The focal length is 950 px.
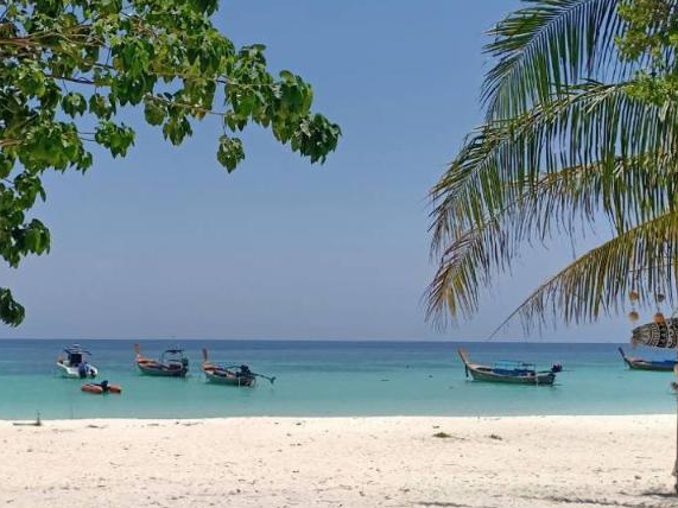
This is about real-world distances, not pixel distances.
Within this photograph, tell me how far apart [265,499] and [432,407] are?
98.8 ft

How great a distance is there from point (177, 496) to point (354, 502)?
6.99 ft

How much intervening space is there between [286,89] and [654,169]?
17.6 feet

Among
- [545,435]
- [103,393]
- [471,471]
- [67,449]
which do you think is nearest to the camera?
[471,471]

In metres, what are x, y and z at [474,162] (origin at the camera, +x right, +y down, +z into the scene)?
(1.44, -0.99, 10.73)

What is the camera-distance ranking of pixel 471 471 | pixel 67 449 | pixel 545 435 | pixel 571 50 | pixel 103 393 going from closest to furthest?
pixel 571 50
pixel 471 471
pixel 67 449
pixel 545 435
pixel 103 393

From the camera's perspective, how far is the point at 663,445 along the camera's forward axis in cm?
1956

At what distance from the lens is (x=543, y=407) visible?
130 feet

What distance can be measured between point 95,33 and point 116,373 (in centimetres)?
6172

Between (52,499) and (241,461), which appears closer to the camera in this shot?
(52,499)

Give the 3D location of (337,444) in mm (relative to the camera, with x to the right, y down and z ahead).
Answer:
(-42, 3770, 18702)

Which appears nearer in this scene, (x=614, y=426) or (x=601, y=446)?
(x=601, y=446)

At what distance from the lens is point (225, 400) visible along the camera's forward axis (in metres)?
41.3

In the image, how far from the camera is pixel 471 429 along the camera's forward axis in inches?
906

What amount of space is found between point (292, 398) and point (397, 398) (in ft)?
17.5

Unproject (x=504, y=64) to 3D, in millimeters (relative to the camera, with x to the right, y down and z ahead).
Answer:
(1708, -1993, 10531)

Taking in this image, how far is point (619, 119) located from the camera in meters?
10.1

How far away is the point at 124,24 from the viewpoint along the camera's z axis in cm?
641

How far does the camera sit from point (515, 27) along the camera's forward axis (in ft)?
34.3

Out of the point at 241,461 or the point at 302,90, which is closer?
the point at 302,90

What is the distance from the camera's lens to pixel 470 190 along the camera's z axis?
422 inches

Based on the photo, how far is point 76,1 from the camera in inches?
262

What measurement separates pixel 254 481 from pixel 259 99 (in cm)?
825
